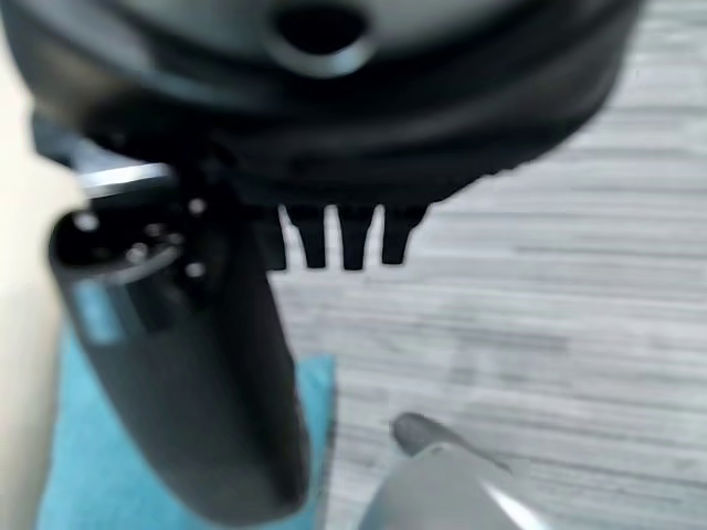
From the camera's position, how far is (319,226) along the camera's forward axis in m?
0.11

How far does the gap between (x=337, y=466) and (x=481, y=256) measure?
438 mm

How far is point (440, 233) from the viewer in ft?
2.10

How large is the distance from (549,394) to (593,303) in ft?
0.55

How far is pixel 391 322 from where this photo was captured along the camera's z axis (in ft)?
1.99

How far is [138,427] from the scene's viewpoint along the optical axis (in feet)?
0.21

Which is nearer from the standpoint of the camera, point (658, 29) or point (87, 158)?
point (87, 158)

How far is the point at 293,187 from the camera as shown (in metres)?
0.07

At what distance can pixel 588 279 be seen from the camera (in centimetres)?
55.7

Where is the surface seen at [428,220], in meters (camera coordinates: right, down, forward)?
(0.148, -0.110, 0.653)

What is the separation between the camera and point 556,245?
0.58 metres

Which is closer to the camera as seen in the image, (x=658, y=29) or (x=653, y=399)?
(x=653, y=399)

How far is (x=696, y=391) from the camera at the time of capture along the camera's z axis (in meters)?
0.48

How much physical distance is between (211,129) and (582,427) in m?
0.62

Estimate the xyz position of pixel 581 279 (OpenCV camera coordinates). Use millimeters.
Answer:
(383, 6, 559)

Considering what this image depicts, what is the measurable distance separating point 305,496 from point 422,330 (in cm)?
51.0

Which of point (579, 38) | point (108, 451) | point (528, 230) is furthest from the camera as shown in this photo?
point (528, 230)

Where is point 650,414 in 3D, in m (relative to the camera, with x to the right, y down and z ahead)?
(0.433, 0.201, 0.482)

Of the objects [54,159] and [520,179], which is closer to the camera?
[54,159]

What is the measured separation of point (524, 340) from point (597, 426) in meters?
0.15

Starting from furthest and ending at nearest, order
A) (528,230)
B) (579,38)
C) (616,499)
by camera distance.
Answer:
(528,230) → (616,499) → (579,38)

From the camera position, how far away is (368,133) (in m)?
0.05

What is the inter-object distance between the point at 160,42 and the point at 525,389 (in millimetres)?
605
